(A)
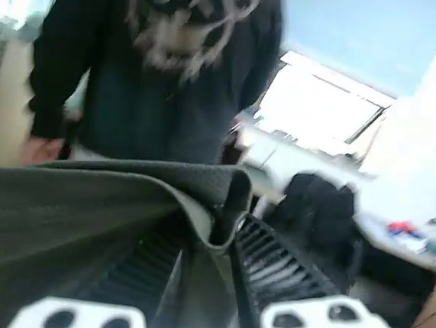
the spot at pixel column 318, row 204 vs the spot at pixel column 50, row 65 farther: spot at pixel column 318, row 204
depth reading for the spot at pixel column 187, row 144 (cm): 68.2
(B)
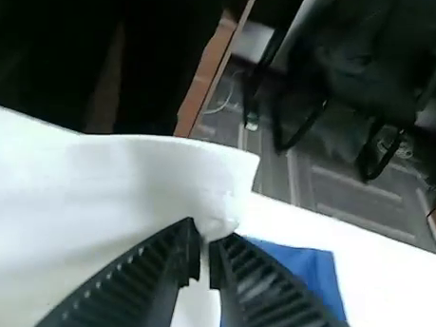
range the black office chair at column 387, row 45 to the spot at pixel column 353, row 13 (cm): 22.1
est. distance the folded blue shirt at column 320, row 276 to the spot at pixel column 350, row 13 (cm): 179.7
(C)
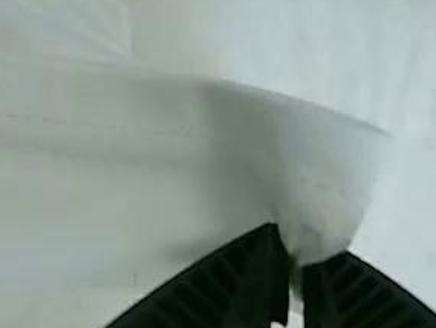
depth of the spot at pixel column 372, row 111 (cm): 18.4
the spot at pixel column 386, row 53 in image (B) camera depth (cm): 196.3
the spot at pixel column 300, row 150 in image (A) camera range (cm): 244.2
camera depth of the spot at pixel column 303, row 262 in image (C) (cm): 11.6
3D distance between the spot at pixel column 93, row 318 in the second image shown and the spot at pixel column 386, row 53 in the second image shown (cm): 210.6
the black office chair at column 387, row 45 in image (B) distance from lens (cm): 194.9
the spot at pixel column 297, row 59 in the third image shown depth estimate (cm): 18.2
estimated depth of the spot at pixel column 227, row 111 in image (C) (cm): 14.4
